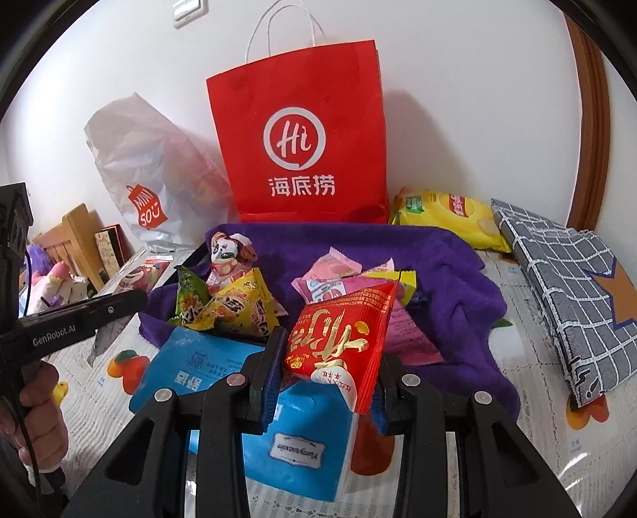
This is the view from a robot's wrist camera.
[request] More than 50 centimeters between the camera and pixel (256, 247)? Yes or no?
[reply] No
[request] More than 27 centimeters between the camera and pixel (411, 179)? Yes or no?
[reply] Yes
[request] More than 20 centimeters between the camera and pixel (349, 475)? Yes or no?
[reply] No
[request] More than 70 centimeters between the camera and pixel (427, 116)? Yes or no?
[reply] No
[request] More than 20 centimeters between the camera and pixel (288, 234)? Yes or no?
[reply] Yes
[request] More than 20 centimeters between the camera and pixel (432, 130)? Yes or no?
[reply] Yes
